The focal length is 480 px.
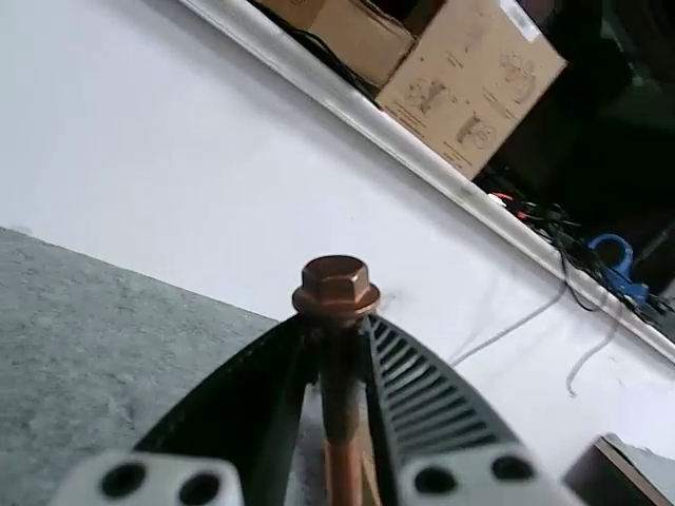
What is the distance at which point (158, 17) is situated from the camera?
388 mm

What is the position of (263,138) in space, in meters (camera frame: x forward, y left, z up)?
(0.472, 0.074, 0.112)

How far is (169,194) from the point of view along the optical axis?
452mm

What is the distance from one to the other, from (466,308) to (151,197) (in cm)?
48.1

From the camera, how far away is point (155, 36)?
0.39 metres

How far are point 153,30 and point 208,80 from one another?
5.7cm

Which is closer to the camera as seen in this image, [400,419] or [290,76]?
[400,419]

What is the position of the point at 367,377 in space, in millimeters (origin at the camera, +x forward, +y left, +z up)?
(106, -7, -28)

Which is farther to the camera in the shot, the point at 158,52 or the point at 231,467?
the point at 158,52

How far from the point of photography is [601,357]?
0.92m

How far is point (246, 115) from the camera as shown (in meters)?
0.45

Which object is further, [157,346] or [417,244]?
[417,244]

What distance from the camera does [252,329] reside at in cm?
56.3

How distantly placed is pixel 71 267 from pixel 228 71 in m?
0.23

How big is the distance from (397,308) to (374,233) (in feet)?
0.43

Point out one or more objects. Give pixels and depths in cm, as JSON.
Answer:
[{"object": "copper bolt", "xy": [338, 358], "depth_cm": 12.5}]

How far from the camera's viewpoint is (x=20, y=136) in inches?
14.85

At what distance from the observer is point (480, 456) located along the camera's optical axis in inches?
3.19
